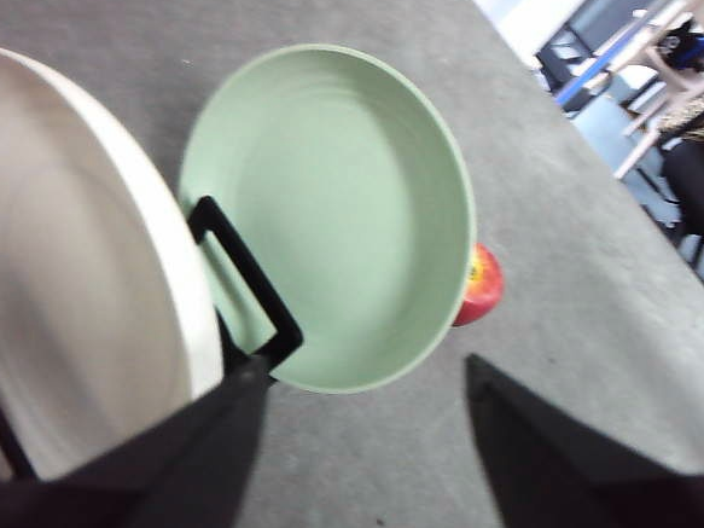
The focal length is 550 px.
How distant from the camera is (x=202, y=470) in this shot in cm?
9.3

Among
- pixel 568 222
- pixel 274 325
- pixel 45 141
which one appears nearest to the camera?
pixel 45 141

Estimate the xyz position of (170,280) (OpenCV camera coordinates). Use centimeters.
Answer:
(-5.4, 0.5, 16.4)

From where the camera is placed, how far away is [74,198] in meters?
0.23

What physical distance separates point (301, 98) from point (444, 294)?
0.471 feet

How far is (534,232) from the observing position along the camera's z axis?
61.2 cm

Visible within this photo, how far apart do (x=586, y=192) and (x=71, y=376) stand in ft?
2.13

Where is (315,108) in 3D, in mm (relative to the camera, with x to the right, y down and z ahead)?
(-21, -92, 325)

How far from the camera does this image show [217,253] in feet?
1.15

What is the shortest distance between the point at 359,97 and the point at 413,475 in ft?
0.85

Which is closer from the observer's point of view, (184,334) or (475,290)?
(184,334)

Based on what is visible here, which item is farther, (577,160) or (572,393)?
(577,160)

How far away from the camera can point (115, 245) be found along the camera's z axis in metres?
0.22

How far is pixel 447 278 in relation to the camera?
0.951ft

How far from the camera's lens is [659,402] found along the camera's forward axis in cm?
56.8

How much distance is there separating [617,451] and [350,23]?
0.63 metres

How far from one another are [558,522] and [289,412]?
0.30m

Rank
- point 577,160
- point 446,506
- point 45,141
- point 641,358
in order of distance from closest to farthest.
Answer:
point 45,141, point 446,506, point 641,358, point 577,160

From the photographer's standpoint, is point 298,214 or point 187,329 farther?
point 298,214

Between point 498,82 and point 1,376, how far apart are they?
26.50 inches

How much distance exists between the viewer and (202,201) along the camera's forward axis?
0.34 m

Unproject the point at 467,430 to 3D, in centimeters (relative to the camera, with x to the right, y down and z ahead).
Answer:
(9.1, 13.0, 42.8)

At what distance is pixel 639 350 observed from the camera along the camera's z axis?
597mm
